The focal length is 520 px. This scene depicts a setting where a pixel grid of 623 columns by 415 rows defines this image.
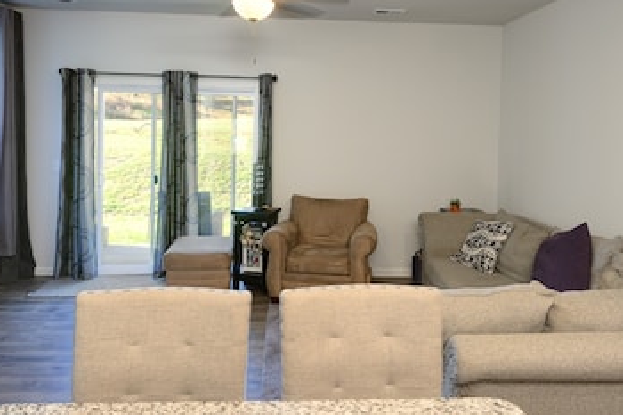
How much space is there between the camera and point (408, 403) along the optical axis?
1.32m

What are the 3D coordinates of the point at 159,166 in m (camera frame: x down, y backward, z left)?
(-0.45, -5.37, 1.58)

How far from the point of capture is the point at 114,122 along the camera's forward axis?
209 inches

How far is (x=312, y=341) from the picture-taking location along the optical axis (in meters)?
1.52

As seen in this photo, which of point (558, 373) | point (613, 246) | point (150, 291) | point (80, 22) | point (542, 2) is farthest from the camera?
point (80, 22)

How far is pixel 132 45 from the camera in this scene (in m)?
5.17

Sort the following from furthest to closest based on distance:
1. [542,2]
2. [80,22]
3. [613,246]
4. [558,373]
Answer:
1. [80,22]
2. [542,2]
3. [613,246]
4. [558,373]

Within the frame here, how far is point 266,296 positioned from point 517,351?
315 cm

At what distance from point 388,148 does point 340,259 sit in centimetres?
146

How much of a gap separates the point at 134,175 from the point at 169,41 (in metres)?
1.44

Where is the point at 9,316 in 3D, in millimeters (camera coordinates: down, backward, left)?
(858, -4348, 2450)

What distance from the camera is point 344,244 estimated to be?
16.6 ft

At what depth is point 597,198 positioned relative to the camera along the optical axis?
12.4ft

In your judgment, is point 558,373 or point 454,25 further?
point 454,25

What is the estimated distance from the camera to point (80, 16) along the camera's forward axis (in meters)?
5.07

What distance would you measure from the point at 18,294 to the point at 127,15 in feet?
9.42

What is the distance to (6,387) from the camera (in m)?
3.22

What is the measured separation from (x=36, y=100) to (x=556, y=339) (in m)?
5.10

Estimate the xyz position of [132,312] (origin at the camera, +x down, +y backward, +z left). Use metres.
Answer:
(0.28, -1.47, 0.49)

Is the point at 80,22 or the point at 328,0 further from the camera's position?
the point at 80,22

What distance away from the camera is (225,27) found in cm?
522

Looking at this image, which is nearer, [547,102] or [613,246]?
[613,246]

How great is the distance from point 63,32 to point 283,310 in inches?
188
